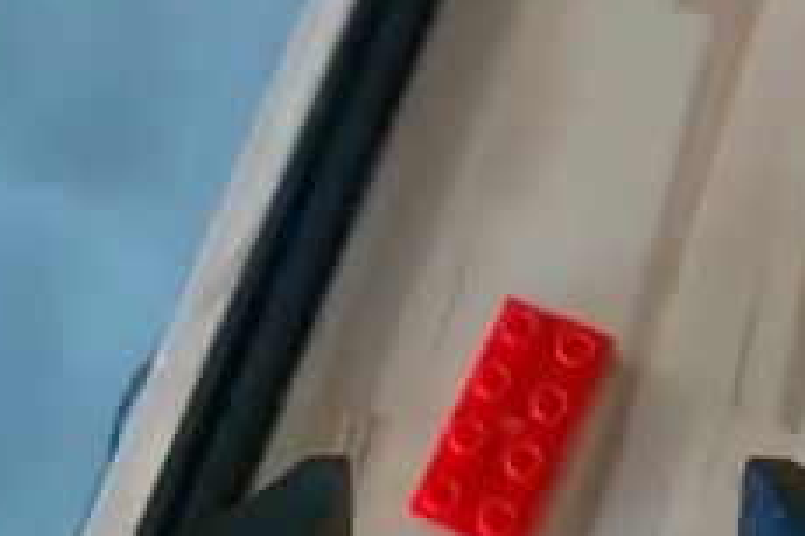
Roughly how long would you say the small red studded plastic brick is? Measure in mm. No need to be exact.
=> 61
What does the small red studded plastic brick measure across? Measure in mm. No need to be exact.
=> 31
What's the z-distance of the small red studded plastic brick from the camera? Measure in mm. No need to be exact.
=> 296
